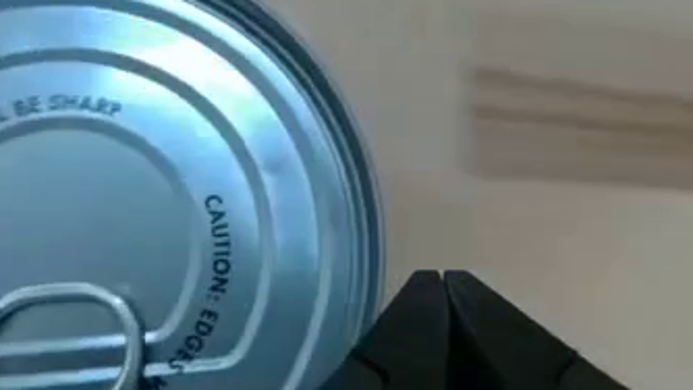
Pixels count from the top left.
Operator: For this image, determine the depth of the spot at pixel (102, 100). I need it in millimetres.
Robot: About 116 mm
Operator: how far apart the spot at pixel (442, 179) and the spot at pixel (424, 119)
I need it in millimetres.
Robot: About 12 mm
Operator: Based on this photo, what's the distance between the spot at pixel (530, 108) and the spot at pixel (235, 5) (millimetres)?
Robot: About 59 mm
